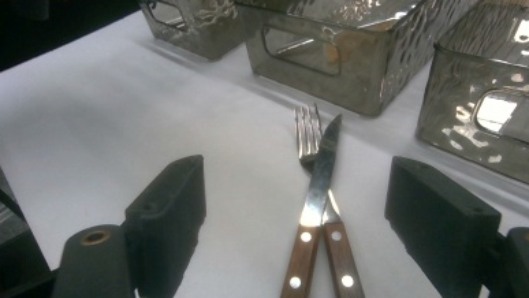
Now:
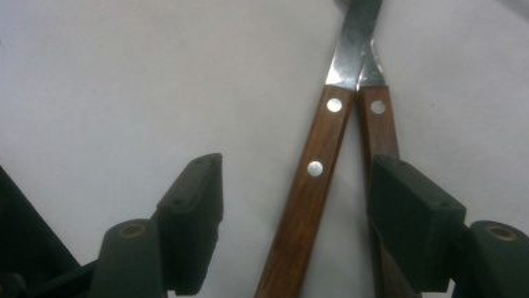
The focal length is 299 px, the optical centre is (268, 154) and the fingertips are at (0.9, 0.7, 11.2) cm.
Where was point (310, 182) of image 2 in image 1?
[292, 293]
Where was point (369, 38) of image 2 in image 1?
[327, 193]
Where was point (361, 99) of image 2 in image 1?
[325, 231]
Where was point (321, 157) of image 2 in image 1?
[299, 274]
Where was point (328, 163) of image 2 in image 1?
[304, 277]
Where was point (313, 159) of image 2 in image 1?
[293, 275]
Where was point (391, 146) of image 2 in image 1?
[349, 262]
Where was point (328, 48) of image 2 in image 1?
[301, 201]
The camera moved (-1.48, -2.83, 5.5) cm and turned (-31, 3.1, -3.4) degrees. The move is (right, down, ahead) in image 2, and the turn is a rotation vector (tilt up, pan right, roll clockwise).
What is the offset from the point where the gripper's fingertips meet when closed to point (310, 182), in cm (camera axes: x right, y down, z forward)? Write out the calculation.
In image 1: (292, 293)
Lens distortion: small
With the camera's turn undone = (292, 293) rotated by (31, -3.1, 3.4) degrees = (271, 123)
Shift in y = 123 − 182 = -59 px
Pixels from centre = 123 − 154 = -31 px
Depth = (focal length × move down − pixels from centre × move ahead) / shift = (299 × (-2.83) − (-31) × 5.5) / (-59) = (-846.17 − (-170.5)) / (-59) = -675.67 / (-59) = 11.5 cm
Right of the camera = (x − centre x) × depth / focal length = (310 − 268) × 11.5 / 299 = 1.6 cm
Down from the camera = (y − centre y) × depth / focal length = (182 − 154) × 11.5 / 299 = 1.1 cm
From the fingertips = (right, down, depth) − fingertips = (1.6, 1.1, 11.5) − (0.9, 0.7, 11.2) = (0.7, 0.4, 0.3) cm
Between the fingers? yes
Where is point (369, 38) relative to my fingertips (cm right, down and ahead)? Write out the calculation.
In image 1: (327, 193)
Lens distortion: small
With the camera's turn undone = (327, 193) rotated by (31, -3.1, 3.4) degrees = (316, 27)
Shift in x = 316 − 369 = -53 px
Pixels from centre = 316 − 268 = 48 px
Depth = (focal length × move right − pixels from centre × move ahead) / shift = (299 × (-1.48) − 48 × 5.5) / (-53) = (-442.52 − 264) / (-53) = -706.52 / (-53) = 13.3 cm
Right of the camera = (x − centre x) × depth / focal length = (369 − 268) × 13.3 / 299 = 4.5 cm
Down from the camera = (y − centre y) × depth / focal length = (38 − 154) × 13.3 / 299 = -5.2 cm
From the fingertips = (right, down, depth) − fingertips = (4.5, -5.2, 13.3) − (0.9, 0.7, 11.2) = (3.6, -5.9, 2.1) cm
Between the fingers? no
